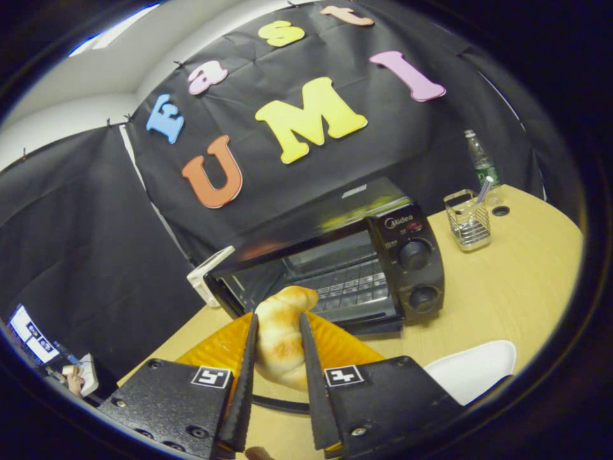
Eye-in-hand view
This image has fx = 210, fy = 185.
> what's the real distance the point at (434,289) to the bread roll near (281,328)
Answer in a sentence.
I get 208 millimetres.
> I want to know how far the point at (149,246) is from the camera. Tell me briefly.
Estimated at 909 millimetres.
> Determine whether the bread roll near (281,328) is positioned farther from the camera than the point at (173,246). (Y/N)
N
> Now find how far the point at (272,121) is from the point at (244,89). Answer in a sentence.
I get 254 millimetres.
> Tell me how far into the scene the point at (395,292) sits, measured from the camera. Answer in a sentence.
The depth is 239 millimetres.
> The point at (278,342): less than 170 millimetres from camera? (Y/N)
Y
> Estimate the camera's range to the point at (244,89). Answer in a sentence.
It's about 671 millimetres away.
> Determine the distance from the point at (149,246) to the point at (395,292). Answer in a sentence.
It's about 1200 millimetres.
